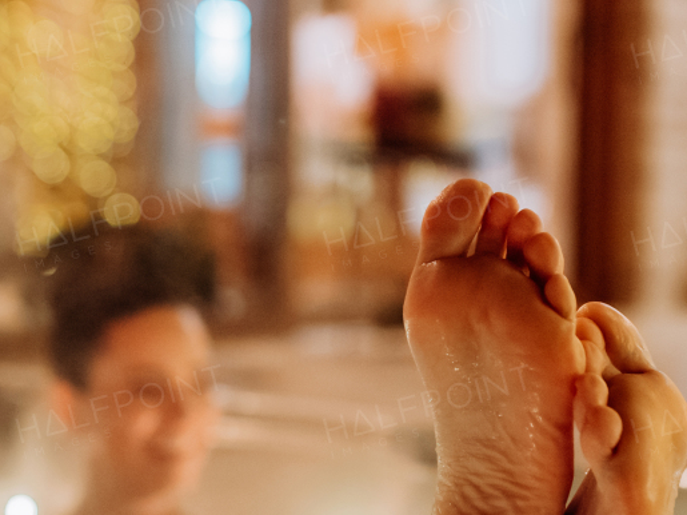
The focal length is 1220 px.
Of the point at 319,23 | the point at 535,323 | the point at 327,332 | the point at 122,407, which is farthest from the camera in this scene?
the point at 319,23

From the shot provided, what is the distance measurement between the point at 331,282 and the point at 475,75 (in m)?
1.58

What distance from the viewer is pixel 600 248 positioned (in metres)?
5.09

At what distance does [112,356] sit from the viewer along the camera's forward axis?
1667mm

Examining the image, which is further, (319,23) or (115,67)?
(319,23)

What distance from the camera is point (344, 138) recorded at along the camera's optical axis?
5263 millimetres

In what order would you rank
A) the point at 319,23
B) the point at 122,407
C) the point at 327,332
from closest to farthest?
the point at 122,407 → the point at 327,332 → the point at 319,23

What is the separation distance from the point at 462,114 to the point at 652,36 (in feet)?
2.69

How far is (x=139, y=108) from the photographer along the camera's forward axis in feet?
14.3

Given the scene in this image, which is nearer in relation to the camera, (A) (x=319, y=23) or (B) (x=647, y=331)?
(B) (x=647, y=331)

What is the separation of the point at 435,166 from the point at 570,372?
4.34 m

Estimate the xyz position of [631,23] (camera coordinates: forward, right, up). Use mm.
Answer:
(5042, 1159, 938)

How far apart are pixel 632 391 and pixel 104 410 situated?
1050 millimetres

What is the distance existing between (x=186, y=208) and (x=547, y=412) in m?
3.41

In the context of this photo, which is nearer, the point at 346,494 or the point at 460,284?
the point at 460,284

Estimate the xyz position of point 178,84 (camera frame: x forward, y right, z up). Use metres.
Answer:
(4.31, -0.58, 0.60)

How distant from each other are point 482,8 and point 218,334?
3143mm

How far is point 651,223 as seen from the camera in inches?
200

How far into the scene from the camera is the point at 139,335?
1655 millimetres

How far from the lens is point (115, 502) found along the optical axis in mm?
1677

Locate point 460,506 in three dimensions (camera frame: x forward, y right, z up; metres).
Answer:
(0.76, 0.07, -0.16)

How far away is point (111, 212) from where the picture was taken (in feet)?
12.4

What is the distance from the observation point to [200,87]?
4.25 m
